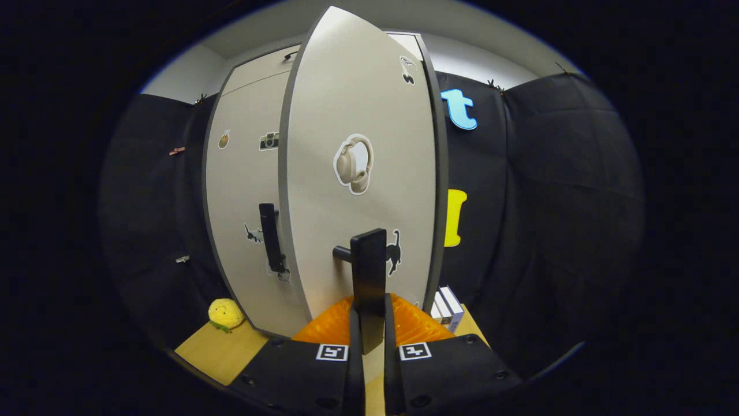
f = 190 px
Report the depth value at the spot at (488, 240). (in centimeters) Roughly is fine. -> Roughly 65 centimeters.
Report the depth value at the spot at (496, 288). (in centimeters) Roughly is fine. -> Roughly 64 centimeters.
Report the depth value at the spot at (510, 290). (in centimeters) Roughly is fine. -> Roughly 61 centimeters.
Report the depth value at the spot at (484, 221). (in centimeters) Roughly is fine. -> Roughly 64 centimeters.
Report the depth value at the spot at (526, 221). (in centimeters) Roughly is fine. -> Roughly 59 centimeters.
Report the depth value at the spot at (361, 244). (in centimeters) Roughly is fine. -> Roughly 9 centimeters.
